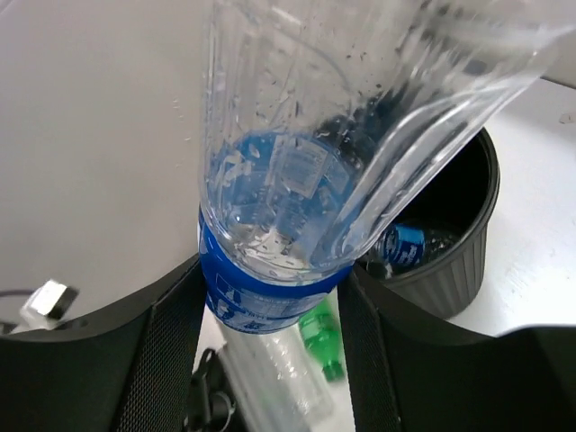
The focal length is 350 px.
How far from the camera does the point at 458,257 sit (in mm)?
332

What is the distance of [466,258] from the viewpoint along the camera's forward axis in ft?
1.155

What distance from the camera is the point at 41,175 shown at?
530mm

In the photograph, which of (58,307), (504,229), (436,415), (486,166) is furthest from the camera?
(504,229)

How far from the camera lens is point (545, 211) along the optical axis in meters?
0.524

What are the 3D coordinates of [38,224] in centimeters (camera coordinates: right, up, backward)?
(-41.4, -0.5, -57.7)

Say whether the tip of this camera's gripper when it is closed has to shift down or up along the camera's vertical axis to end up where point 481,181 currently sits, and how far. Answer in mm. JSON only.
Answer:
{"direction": "up", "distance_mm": 57}

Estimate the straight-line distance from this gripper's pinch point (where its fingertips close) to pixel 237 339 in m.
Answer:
0.589

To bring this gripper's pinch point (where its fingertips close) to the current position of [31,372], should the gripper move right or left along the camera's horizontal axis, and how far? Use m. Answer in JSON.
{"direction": "left", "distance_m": 0.030}

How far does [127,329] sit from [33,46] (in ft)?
1.680

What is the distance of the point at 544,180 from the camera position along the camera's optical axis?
54.4cm

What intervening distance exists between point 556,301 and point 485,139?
0.945ft

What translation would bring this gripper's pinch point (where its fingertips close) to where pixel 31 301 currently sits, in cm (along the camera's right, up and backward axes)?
(-28.0, -7.3, -23.8)

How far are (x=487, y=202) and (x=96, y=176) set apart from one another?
0.562 metres

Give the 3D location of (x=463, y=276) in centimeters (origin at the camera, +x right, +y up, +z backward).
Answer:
(19.5, -6.1, -39.0)

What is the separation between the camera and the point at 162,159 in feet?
2.019

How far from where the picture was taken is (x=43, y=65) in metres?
0.447

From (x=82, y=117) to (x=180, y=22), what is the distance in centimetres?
19.7

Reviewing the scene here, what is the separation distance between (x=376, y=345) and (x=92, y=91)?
0.549 metres

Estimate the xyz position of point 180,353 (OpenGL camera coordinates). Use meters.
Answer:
(-0.033, -0.040, -0.106)

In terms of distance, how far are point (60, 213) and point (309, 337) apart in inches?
18.11

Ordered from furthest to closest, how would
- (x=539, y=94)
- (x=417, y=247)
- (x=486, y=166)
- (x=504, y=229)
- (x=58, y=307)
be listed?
(x=539, y=94) > (x=504, y=229) > (x=417, y=247) > (x=58, y=307) > (x=486, y=166)

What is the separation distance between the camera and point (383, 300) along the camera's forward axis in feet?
0.315

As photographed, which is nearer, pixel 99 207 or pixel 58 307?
pixel 58 307

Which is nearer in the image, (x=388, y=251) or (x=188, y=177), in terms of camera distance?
(x=388, y=251)

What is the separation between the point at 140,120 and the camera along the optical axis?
0.553 m
